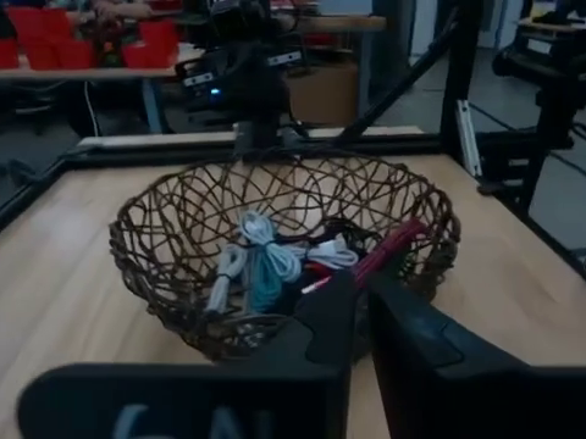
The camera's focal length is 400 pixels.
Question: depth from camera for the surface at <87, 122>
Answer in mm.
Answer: approximately 2734 millimetres

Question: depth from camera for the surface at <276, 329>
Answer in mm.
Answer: approximately 252 millimetres

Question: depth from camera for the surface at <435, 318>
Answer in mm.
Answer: approximately 73 millimetres

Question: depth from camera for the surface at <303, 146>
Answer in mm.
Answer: approximately 768 millimetres

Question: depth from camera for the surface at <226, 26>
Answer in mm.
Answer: approximately 550 millimetres

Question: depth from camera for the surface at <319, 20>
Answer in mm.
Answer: approximately 1999 millimetres

